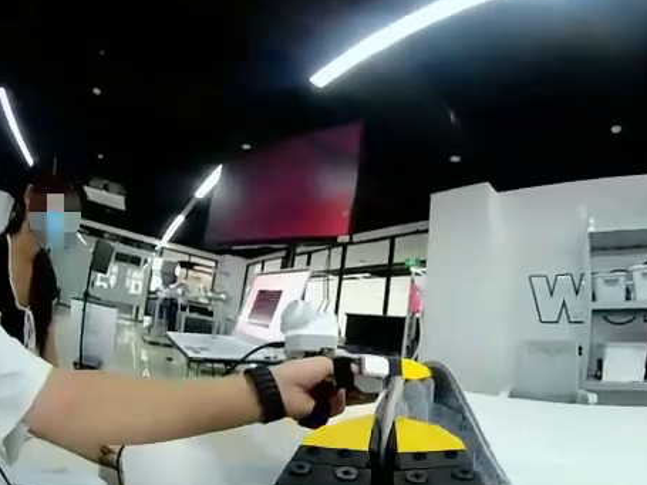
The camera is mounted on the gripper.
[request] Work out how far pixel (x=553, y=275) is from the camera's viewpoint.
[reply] The depth is 209 cm.
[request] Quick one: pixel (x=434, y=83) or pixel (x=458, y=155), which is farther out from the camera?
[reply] Pixel (x=458, y=155) sits farther back.
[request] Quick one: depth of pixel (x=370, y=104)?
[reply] Pixel (x=370, y=104) sits about 241 cm away.
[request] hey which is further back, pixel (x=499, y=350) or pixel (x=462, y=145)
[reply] Pixel (x=462, y=145) sits farther back.
